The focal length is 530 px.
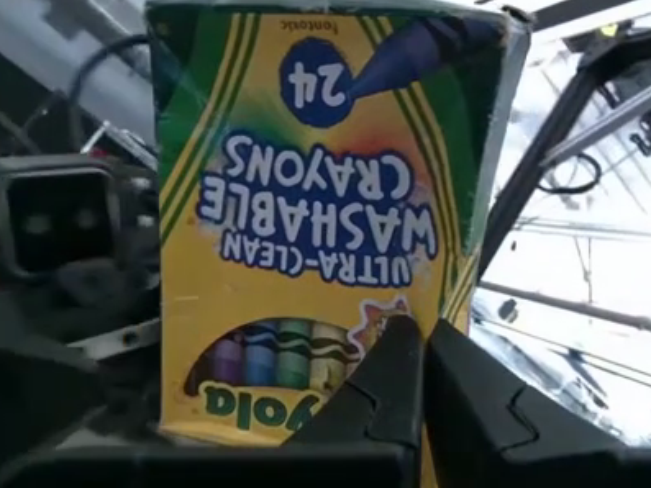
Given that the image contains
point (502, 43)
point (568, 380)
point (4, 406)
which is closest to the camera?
point (502, 43)

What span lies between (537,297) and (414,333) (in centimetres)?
437.4

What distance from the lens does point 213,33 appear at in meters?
0.105

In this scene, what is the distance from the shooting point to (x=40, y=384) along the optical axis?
0.162m

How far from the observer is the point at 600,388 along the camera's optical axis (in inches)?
142.45

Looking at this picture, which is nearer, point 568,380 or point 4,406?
point 4,406

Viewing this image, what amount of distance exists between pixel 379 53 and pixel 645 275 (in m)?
3.735

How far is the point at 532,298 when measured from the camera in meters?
4.185

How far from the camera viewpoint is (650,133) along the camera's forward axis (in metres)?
2.853

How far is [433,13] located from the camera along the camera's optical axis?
0.305ft

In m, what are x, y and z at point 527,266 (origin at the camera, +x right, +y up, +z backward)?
(1.616, -0.178, -4.113)

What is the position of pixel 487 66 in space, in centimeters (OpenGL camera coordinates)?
(2.9, 3.2, -9.3)

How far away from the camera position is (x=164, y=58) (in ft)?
0.357

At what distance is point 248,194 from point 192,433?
5.6cm

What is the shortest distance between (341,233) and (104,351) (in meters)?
0.148

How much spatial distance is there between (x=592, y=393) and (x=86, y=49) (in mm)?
4464

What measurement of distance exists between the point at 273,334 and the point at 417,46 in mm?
65

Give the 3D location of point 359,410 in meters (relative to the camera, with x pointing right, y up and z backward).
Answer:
(0.004, -0.021, -0.067)

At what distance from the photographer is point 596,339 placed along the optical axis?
373.8 cm

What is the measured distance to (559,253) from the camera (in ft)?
12.314

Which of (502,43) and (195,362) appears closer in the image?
(502,43)

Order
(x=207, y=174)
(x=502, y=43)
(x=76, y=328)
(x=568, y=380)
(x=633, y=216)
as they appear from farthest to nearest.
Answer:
(x=568, y=380) > (x=633, y=216) > (x=76, y=328) > (x=207, y=174) > (x=502, y=43)

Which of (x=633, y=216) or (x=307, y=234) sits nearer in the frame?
(x=307, y=234)
